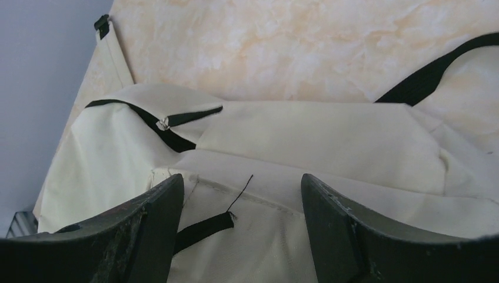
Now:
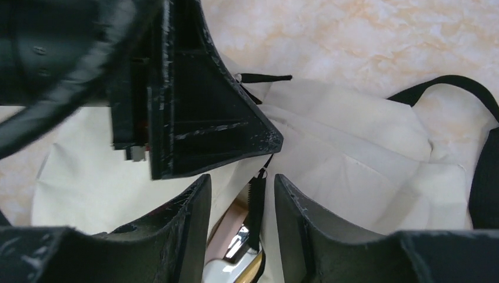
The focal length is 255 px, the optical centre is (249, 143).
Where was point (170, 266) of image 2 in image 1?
on the gripper
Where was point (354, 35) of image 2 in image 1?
[340, 14]
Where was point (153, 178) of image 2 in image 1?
moved
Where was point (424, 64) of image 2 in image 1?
[445, 25]
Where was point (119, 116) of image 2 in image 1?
moved
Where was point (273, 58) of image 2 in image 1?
[251, 70]
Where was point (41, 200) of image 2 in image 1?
hidden
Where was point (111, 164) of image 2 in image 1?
hidden
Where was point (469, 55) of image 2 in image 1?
out of view
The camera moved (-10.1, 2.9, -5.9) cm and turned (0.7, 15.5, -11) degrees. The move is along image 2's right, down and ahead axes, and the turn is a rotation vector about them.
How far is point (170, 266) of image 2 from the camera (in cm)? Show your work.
Match in image 1: it moves with the camera, so can't triangulate
Estimated depth ≈ 6.5 cm
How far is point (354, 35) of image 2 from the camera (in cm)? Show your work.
Match in image 1: (340, 14)
Lens distortion: small
Without the rotation = (340, 14) rotated by (-0.7, -15.5, 11) degrees = (288, 38)
Shift in x = 288 − 354 = -66 px
Pixels from centre = 288 − 249 = 39 px
Depth = (focal length × move right − pixels from centre × move ahead) / shift = (255 × (-10.1) − 39 × (-5.9)) / (-66) = (-2575.5 − (-230.1)) / (-66) = -2345.4 / (-66) = 35.5 cm
